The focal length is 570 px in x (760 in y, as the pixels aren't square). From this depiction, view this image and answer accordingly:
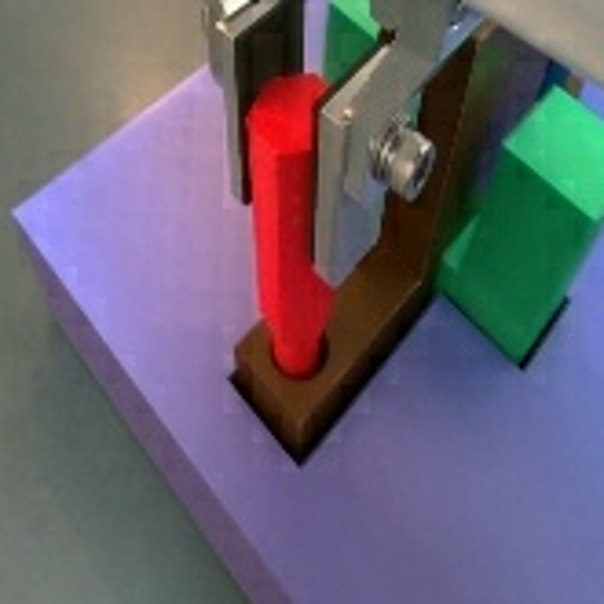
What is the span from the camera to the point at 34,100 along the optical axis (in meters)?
0.317

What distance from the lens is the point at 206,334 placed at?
0.195 m

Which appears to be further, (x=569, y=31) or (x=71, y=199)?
(x=71, y=199)

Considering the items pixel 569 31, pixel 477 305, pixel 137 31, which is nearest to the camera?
pixel 569 31

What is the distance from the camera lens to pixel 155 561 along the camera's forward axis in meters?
0.212

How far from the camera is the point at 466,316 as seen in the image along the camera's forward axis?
0.682ft

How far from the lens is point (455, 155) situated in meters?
0.165

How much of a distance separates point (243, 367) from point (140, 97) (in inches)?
7.48

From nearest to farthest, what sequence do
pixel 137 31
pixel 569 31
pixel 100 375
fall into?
pixel 569 31, pixel 100 375, pixel 137 31

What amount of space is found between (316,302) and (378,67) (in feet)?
0.212

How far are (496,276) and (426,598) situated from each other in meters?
0.080

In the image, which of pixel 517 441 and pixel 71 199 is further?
pixel 71 199

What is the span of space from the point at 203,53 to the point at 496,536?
0.267 meters

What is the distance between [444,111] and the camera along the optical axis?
0.159 meters

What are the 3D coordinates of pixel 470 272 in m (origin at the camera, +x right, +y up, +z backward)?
(0.057, 0.007, -0.197)

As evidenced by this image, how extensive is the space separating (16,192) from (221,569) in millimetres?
182

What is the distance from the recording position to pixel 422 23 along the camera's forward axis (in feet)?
0.353

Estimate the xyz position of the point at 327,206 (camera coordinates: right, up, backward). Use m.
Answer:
(0.006, 0.016, -0.129)

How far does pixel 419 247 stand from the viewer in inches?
7.45

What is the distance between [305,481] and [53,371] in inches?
5.16

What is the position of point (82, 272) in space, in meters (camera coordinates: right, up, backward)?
(-0.079, 0.008, -0.203)

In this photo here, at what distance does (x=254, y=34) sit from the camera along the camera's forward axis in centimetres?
13.3
